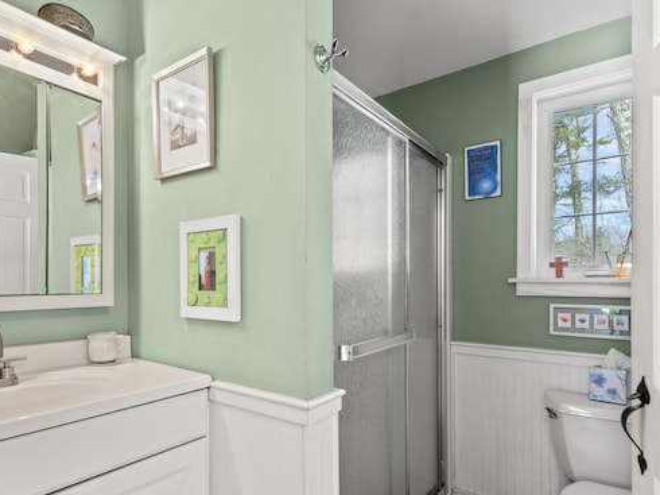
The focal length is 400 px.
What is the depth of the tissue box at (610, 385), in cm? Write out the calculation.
Endpoints: (588, 385), (628, 385)
True size ~ 17.6 cm
Size in pixels = 628 - 588 = 40 px
Depth = focal length * true size / size in pixels = 400 * 17.6 / 40 = 176.0 cm
